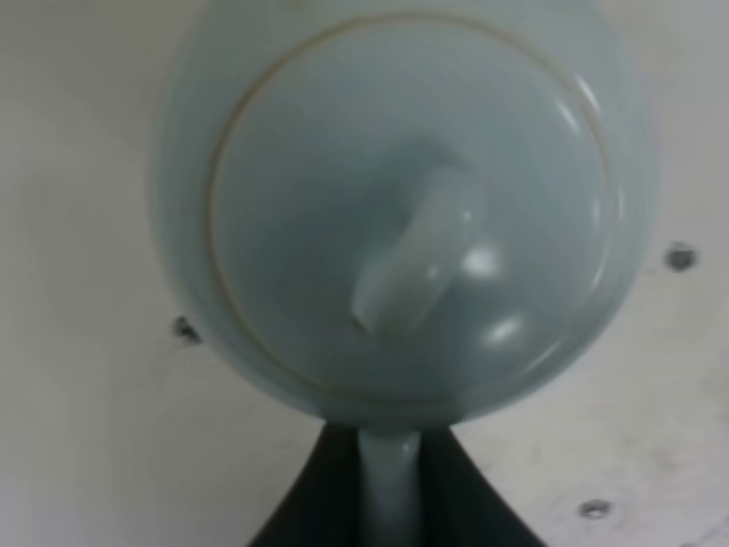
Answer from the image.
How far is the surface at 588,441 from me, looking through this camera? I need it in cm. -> Around 24.0 centimeters
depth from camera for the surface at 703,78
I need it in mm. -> Around 216 millimeters
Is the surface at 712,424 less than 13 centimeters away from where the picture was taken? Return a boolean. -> False
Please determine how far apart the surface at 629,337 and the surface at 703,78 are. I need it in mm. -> Around 85 millimeters
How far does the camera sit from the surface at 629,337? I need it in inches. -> Around 9.2 inches
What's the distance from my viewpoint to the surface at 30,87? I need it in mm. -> Around 206 millimeters
